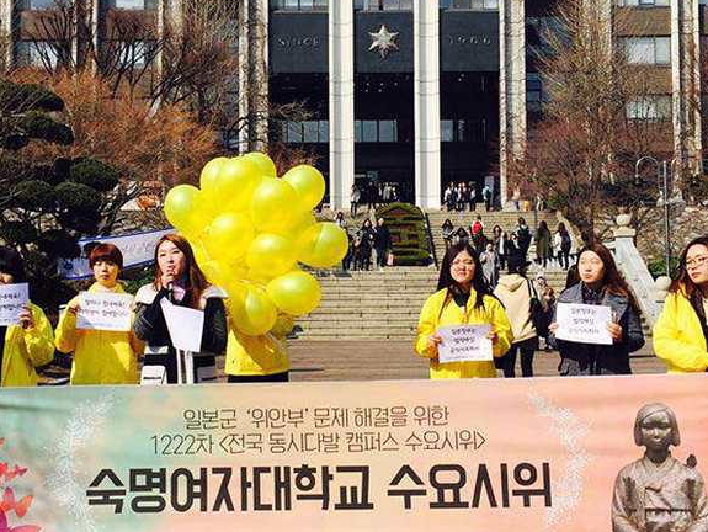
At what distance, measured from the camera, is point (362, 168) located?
65.9 m

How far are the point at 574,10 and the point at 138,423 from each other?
53.9 metres

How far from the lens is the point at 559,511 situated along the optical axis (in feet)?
20.5

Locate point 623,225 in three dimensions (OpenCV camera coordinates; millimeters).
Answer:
(8755, -1309, 34581)

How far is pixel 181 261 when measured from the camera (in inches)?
283

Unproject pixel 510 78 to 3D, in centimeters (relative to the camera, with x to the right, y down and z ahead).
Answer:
(888, -1068, 5999)

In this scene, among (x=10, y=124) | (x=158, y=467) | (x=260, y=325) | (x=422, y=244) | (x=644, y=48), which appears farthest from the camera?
(x=644, y=48)

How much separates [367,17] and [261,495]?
185 ft

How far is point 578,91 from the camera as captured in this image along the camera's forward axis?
5080 centimetres

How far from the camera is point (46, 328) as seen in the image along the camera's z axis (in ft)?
26.4

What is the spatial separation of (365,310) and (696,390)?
89.2 ft

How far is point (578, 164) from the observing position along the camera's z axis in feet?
148

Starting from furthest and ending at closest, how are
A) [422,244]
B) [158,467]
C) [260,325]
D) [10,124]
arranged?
[422,244], [10,124], [260,325], [158,467]

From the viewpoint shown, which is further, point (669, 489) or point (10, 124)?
point (10, 124)

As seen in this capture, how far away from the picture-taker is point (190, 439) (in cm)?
622

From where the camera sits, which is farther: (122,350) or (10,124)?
(10,124)

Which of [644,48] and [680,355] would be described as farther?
[644,48]

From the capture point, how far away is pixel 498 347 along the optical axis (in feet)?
24.5

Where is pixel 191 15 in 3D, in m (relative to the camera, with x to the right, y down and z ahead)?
(-8.16, -12.58, 52.37)

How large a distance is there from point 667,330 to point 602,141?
39344mm

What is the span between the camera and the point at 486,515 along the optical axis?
20.5 ft

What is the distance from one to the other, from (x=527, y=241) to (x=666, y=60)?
1036 inches

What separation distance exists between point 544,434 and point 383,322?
2616 centimetres
